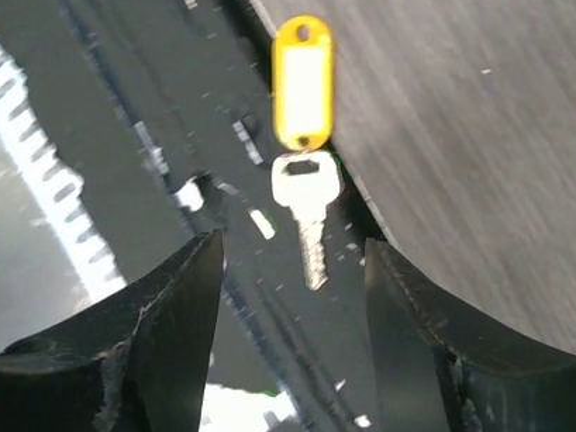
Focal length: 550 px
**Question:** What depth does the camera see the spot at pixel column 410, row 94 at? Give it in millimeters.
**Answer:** Around 187mm

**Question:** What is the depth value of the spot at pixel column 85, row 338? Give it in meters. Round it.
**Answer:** Around 0.08m

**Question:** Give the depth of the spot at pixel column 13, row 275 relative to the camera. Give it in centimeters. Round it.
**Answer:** Around 27cm

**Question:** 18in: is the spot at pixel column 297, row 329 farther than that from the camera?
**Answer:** No

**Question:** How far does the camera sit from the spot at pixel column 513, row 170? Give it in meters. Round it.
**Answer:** Around 0.18m

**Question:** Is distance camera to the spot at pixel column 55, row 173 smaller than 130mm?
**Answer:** No

